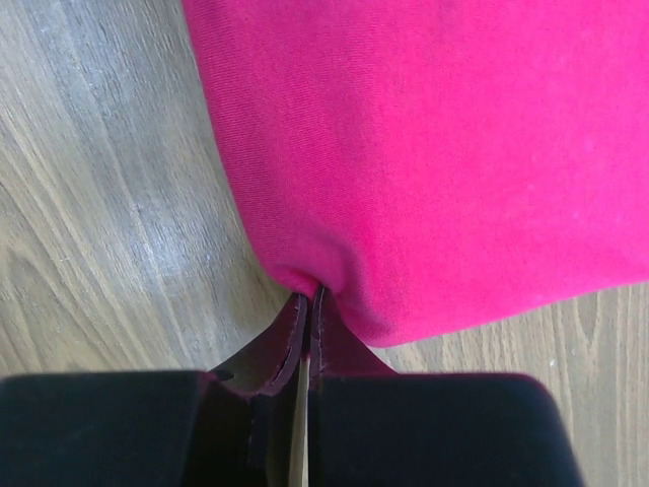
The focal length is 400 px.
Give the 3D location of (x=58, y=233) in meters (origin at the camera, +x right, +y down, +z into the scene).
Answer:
(-0.090, -0.004, 0.134)

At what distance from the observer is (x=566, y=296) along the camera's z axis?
0.528ft

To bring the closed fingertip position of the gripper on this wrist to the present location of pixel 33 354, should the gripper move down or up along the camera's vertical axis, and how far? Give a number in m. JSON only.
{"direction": "down", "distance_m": 0.020}

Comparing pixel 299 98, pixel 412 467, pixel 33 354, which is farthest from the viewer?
pixel 33 354

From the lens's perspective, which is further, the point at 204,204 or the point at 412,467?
the point at 204,204

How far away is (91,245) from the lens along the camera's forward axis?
0.136m

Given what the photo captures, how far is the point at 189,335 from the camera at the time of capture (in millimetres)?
151

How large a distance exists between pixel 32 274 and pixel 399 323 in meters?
0.130

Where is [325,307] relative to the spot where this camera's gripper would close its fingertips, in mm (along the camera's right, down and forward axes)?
(5, 0, -26)

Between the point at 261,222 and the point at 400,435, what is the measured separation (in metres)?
0.110

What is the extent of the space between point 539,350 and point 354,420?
6.95 inches

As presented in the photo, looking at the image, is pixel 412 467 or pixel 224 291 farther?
pixel 224 291

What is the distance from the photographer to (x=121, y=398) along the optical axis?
1.29 inches

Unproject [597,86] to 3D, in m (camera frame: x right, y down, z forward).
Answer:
(0.091, -0.054, 0.133)

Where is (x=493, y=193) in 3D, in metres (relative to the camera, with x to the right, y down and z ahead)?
(0.059, -0.019, 0.142)

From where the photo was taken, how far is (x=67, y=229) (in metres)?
0.134

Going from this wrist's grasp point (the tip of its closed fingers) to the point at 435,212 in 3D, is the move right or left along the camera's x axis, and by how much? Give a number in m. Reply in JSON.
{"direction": "right", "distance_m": 0.044}

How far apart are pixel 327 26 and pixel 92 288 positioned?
0.384 feet

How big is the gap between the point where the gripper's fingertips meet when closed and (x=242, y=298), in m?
0.026

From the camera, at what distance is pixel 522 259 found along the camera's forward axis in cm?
15.1

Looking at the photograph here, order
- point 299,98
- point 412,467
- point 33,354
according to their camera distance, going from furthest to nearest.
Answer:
point 33,354 > point 299,98 > point 412,467

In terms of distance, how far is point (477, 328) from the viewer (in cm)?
16.9

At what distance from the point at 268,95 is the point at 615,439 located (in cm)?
23.2

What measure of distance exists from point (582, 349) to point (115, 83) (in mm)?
215

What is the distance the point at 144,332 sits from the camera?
0.486ft

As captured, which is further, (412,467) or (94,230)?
(94,230)

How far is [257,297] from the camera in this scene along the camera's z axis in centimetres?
15.1
